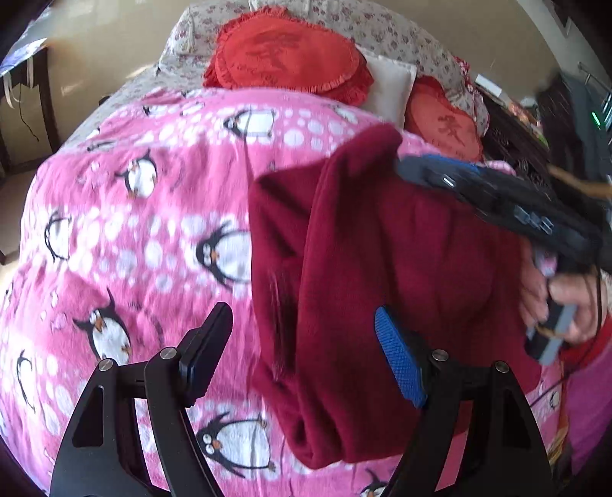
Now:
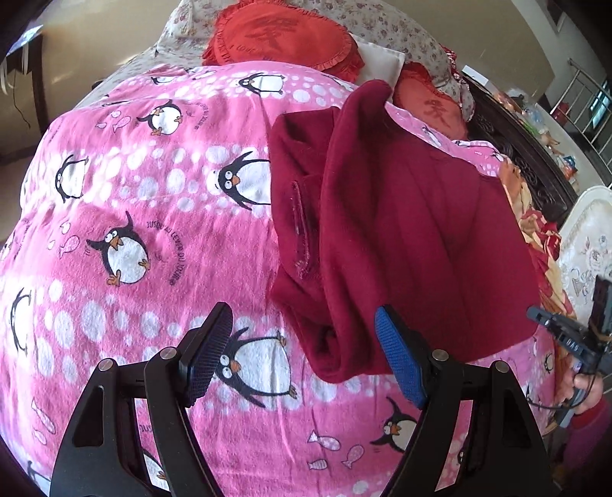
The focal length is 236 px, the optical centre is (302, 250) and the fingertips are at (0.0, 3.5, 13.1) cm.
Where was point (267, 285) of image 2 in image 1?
[249, 371]
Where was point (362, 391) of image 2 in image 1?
[340, 466]
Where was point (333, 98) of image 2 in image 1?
[332, 137]
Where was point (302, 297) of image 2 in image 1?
[280, 391]
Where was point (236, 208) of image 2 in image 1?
[216, 288]
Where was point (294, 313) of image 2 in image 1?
[274, 398]
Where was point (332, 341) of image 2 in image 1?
[310, 431]
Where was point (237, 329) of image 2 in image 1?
[218, 413]
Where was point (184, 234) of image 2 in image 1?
[163, 318]
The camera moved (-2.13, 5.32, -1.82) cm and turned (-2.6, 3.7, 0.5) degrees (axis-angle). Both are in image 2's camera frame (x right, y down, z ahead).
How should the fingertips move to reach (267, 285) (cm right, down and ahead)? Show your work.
Same point in image 1: (249, 371)
Lens distortion: too large to triangulate
Depth by eye ≈ 16.3 cm
Right of the camera = (x − centre x) × depth ÷ focal length = (267 − 302) × 16.3 ÷ 236 = -2.4 cm
Down from the camera = (y − centre y) × depth ÷ focal length = (285 − 250) × 16.3 ÷ 236 = 2.4 cm
From the fingertips = (right, down, depth) − fingertips = (-2.4, 2.4, 16.3) − (0.0, 3.5, 13.1) = (-2.4, -1.1, 3.2) cm
Is that point where the fingertips would close? no
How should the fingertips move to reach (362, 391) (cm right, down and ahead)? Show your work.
Same point in image 1: (340, 466)
Lens distortion: too large to triangulate
Depth by eye ≈ 14.8 cm
Right of the camera ≈ 4.4 cm
Down from the camera ≈ 10.5 cm
From the fingertips = (right, down, depth) − fingertips = (4.4, 10.5, 14.8) − (0.0, 3.5, 13.1) = (4.4, 7.0, 1.7) cm
Is that point where the fingertips would close? no
